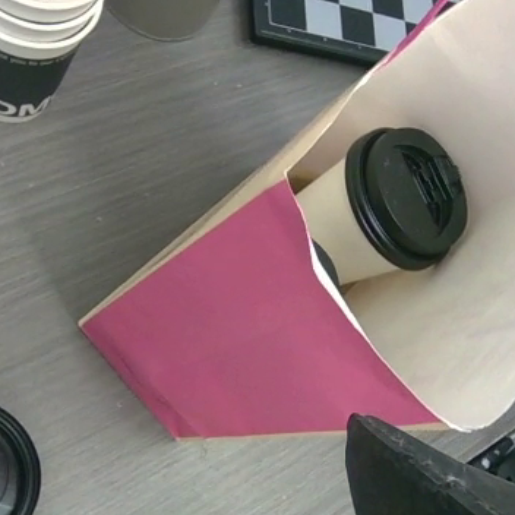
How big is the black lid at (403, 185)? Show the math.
True size ≈ 8.4 cm
Edges: (385, 129), (430, 265)
Size in the image = sqrt((430 - 385)^2 + (265 - 129)^2) = 143 px
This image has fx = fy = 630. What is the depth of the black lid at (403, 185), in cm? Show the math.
Depth = focal length * true size / size in the image = 630 * 8.4 / 143 = 37.0 cm
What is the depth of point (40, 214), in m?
0.452
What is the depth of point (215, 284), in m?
0.257
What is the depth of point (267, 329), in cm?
24.9
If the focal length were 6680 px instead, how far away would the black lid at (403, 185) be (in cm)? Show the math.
Depth = focal length * true size / size in the image = 6680 * 8.4 / 143 = 392.4 cm
